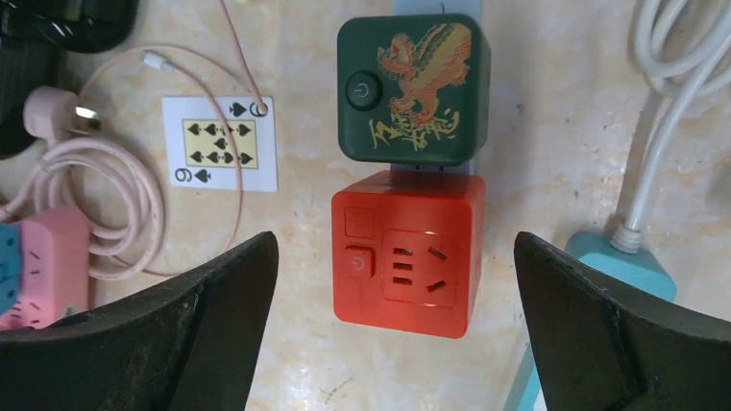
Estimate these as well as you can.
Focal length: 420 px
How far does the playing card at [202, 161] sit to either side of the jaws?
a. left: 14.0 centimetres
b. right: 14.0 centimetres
a.
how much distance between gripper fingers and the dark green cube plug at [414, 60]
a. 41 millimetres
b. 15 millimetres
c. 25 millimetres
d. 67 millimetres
d.
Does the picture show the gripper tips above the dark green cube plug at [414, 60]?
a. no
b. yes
a.
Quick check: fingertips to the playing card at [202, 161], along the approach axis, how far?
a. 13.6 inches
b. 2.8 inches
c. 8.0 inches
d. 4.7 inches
d.
